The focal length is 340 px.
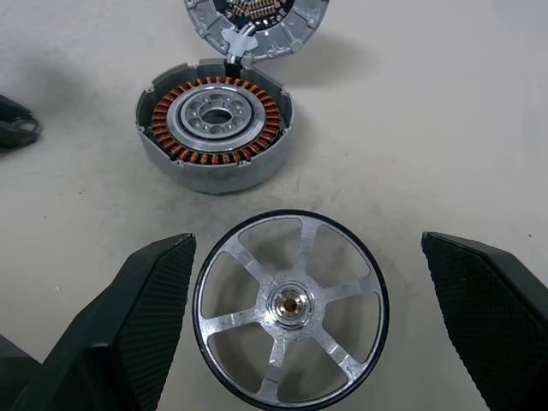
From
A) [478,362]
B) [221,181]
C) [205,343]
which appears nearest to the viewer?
[478,362]

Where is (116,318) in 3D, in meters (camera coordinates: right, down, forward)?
(-0.028, 0.020, 0.060)

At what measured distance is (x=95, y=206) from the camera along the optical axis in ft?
0.625

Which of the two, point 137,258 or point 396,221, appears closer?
point 137,258

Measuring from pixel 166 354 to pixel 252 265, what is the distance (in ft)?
0.247

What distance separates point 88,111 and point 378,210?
0.201 metres

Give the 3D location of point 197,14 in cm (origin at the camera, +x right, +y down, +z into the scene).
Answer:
(-4.7, -12.3, 21.4)

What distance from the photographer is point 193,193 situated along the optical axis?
0.655ft

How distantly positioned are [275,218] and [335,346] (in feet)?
0.197

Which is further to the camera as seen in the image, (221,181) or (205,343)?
(221,181)

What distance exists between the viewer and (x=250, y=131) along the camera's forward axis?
199 mm

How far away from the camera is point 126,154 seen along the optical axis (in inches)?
8.30

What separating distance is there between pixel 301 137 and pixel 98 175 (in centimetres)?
13.0

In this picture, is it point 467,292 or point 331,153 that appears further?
point 331,153

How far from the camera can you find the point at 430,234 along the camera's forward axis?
101 millimetres

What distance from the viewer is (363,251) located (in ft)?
0.484

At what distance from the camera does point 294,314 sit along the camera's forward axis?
0.466 ft

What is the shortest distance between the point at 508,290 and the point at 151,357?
0.074m

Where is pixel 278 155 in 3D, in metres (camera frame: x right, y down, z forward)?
(0.005, -0.030, 0.198)

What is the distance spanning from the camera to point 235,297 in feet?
0.552

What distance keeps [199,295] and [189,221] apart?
2.22 inches

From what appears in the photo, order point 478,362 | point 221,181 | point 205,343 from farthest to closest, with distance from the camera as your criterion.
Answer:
point 221,181 → point 205,343 → point 478,362

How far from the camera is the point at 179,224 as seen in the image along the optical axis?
0.619ft
